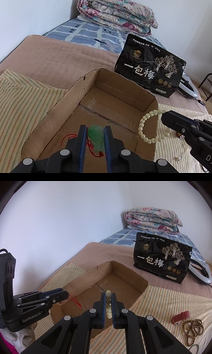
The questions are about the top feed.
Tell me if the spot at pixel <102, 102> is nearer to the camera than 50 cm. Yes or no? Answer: Yes
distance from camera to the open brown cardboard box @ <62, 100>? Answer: 19.1 cm
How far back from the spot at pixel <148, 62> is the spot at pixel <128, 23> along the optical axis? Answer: 61.6 cm
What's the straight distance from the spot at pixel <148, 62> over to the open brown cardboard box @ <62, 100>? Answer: 30.0 cm
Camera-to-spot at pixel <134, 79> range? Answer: 39.5 cm
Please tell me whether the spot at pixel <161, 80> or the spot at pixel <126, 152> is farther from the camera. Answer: The spot at pixel <161, 80>
